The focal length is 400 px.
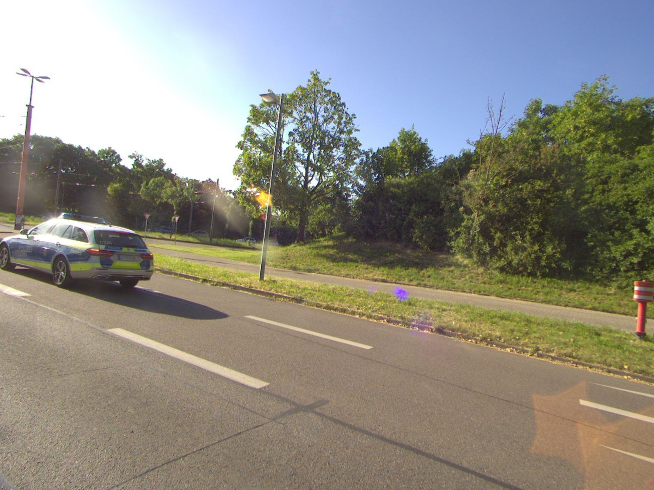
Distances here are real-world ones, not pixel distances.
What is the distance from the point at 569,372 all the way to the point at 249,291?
859cm

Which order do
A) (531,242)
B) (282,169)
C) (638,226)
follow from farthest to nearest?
(282,169)
(531,242)
(638,226)

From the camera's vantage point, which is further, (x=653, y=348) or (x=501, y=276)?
(x=501, y=276)

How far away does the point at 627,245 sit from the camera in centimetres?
1492

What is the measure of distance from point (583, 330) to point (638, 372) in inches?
87.2

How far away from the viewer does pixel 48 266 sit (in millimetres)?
9209

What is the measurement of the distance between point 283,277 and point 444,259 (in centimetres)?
813

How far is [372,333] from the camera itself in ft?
27.7

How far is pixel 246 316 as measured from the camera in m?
8.50

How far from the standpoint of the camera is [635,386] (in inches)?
264

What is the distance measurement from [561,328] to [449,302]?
11.8ft

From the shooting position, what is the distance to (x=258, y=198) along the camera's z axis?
2565 centimetres

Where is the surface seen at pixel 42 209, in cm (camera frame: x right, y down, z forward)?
(-4817, -577, 6708)

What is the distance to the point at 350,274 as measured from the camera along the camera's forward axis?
18.9 metres

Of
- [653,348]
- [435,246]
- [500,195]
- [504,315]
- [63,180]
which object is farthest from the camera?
[63,180]

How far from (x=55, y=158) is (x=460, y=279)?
71432 mm

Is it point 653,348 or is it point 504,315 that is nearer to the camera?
point 653,348

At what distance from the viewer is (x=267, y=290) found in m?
12.4

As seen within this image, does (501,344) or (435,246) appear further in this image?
(435,246)

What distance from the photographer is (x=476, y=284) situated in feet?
53.8

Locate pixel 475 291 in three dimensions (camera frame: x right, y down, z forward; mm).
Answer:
(5750, 1755, 15771)

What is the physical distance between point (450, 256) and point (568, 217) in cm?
523

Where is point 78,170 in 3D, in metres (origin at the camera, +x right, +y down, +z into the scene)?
(-41.59, -11.93, 66.71)
